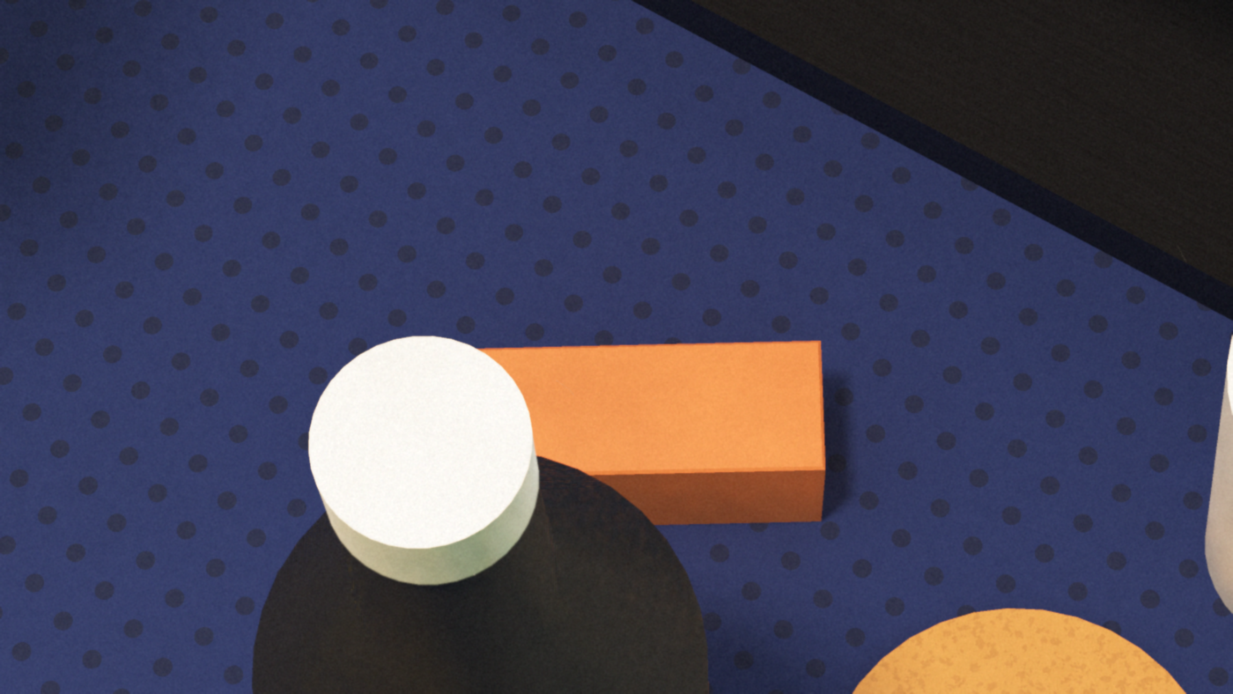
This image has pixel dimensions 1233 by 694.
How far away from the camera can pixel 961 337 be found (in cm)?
77.4

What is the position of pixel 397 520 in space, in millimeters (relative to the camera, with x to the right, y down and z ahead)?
(-29, 23, 446)

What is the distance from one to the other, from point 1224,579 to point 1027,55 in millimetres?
132

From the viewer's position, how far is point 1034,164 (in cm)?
77.0

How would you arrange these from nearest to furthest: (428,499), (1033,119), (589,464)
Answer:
1. (428,499)
2. (589,464)
3. (1033,119)

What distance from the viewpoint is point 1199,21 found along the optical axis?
781mm

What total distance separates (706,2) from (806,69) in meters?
0.03

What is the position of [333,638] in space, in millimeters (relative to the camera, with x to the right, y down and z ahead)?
(-44, 45, 519)

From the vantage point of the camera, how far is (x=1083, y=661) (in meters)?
0.74

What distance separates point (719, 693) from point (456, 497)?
30.7cm

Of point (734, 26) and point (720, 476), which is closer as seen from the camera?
point (720, 476)

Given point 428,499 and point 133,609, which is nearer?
point 428,499

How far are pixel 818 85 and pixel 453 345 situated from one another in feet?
1.14

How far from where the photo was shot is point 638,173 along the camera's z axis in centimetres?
79.1

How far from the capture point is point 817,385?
2.396 ft

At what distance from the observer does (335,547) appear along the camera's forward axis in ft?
1.73

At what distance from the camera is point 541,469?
551 millimetres

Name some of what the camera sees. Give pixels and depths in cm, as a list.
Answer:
- block (683, 424): 72.8 cm
